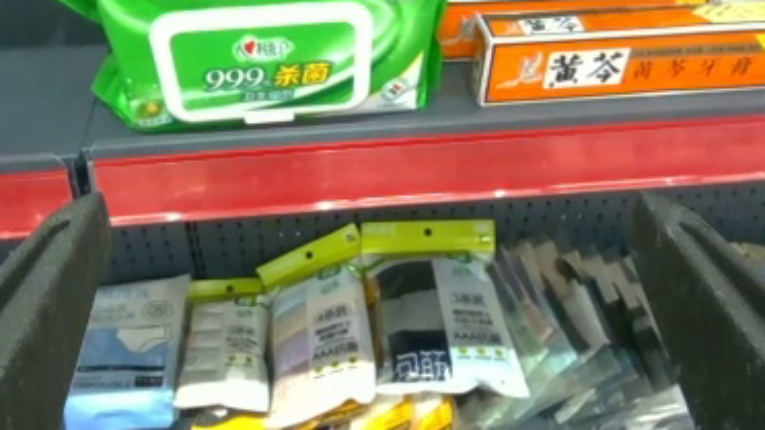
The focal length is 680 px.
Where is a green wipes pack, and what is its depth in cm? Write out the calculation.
Location: (266, 17)
Edge pixels: (107, 38), (444, 3)
Apparent span = sqrt((444 - 107)**2 + (38 - 3)**2) = 339 px
Real span ~ 17.5 cm
Distance from the camera = focal length * real span / apparent span = 680 * 17.5 / 339 = 35.1 cm
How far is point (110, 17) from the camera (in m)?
0.339
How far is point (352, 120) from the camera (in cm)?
40.4
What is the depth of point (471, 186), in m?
0.407
